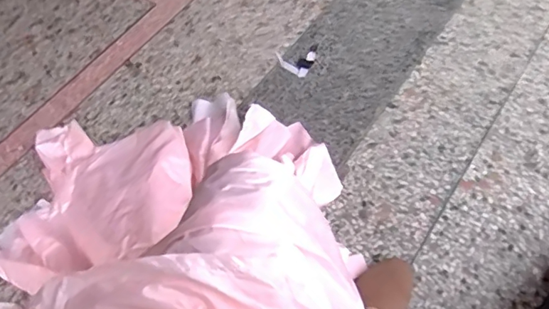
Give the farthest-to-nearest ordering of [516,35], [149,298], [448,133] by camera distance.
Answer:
[516,35], [448,133], [149,298]

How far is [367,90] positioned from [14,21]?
0.85 meters

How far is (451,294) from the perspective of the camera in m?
0.86

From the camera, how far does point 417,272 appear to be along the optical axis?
0.88 metres

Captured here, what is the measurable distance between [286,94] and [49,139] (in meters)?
0.50

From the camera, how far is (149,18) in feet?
3.95

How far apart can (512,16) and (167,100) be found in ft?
2.63

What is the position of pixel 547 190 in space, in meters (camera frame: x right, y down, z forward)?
(0.509, 0.067, 0.944)

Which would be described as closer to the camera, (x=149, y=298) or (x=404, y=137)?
(x=149, y=298)

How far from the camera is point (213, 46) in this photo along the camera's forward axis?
45.42 inches

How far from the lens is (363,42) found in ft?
3.72

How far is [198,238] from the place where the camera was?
460mm

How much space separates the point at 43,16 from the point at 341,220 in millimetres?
863

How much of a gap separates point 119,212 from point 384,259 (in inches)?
18.09

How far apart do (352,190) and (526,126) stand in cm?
37.7

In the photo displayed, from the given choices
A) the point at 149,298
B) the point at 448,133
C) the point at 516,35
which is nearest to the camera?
the point at 149,298

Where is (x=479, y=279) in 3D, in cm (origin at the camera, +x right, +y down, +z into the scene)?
(35.1, 21.3, 86.7)

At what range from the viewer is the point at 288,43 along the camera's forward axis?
3.782ft

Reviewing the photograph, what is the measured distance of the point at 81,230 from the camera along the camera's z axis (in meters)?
0.88

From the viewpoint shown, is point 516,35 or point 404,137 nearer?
point 404,137

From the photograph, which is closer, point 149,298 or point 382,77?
point 149,298

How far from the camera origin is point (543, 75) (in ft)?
3.50

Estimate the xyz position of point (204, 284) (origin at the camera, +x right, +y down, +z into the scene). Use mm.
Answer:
(-54, 101, 394)
